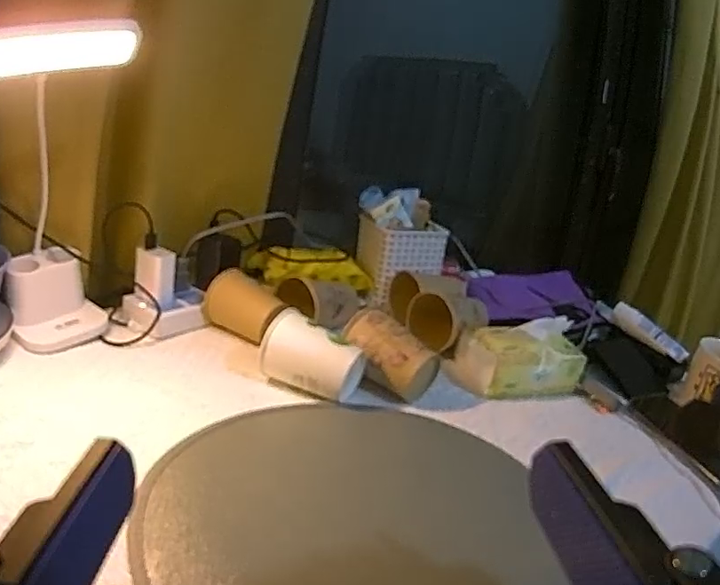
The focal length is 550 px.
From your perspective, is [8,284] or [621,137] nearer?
[8,284]

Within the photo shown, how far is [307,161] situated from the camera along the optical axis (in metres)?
0.796

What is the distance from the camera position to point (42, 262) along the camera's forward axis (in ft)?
1.643

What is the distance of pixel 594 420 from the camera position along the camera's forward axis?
525mm

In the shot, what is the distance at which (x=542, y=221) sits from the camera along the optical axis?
1.291 meters

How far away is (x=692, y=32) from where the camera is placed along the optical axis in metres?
0.971

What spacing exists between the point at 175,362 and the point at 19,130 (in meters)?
0.287

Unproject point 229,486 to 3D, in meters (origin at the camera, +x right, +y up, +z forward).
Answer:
(-0.090, -0.135, 0.356)

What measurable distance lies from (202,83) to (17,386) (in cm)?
37.1

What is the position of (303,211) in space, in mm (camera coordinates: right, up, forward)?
(-85, 122, 816)

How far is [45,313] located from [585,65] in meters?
1.244

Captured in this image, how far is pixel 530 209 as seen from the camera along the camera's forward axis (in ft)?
4.274

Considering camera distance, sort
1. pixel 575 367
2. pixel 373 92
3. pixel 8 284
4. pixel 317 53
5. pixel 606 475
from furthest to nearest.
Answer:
pixel 373 92 → pixel 317 53 → pixel 575 367 → pixel 8 284 → pixel 606 475

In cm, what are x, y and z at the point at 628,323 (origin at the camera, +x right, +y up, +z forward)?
(36.2, -4.0, 67.3)

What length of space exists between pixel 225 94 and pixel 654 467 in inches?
23.60

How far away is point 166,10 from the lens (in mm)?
496

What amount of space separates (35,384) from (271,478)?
0.766 ft

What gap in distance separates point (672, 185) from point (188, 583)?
1.231m

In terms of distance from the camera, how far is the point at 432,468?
0.418m

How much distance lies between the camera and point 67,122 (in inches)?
18.56

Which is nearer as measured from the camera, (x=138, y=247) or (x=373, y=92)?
(x=138, y=247)

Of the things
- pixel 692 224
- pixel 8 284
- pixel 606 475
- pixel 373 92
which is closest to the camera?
pixel 606 475

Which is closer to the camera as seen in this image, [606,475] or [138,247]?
[606,475]
